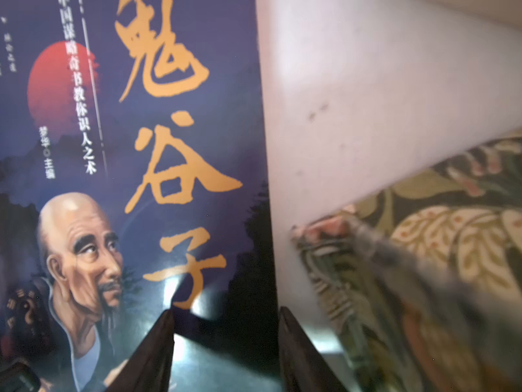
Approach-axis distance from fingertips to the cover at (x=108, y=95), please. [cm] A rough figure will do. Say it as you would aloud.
Four centimetres.

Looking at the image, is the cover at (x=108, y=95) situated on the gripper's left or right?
Left.

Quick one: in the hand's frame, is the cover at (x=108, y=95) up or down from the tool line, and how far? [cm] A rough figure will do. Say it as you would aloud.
Eight centimetres up.

